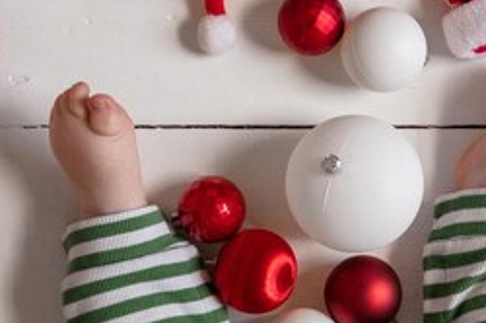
- The point at (271, 133) is how far from the large white ornament ball near (354, 183)?
- about 4.8 in
- Quick one: depth of the point at (366, 63)?
- about 47.0 in
- Estimate, in the real 3D scene, the distance from the point at (366, 63) to the point at (230, 232).
- about 6.0 in
- Is the camera more than 30 in away from the large white ornament ball near (354, 183)?
- yes
